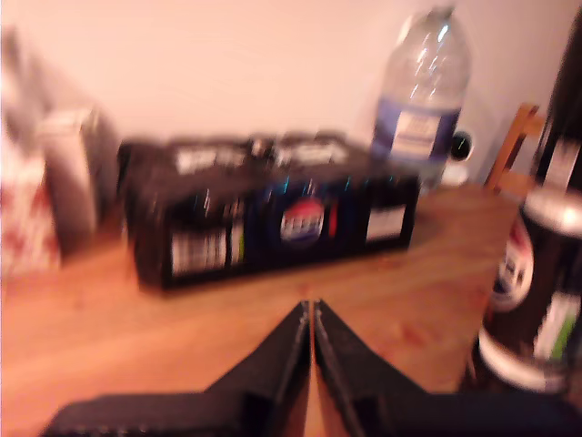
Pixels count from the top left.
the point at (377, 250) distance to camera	23.2 inches
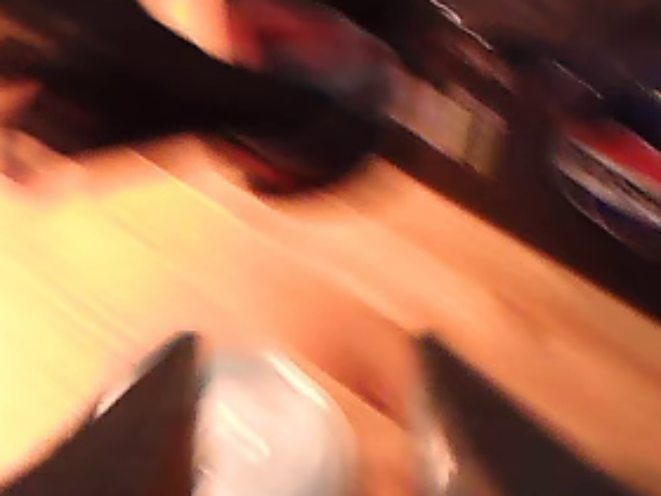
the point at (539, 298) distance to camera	22.2 inches
